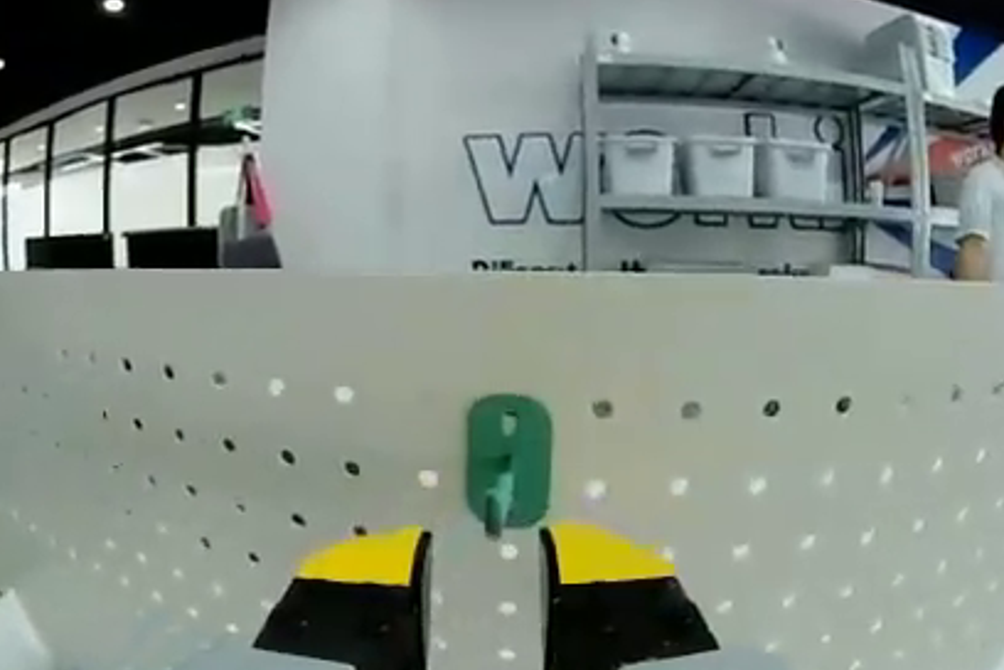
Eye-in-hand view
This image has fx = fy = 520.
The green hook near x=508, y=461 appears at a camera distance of 148 mm.
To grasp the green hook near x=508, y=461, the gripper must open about 26 mm.
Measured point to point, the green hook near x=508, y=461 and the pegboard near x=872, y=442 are 120 mm apart.
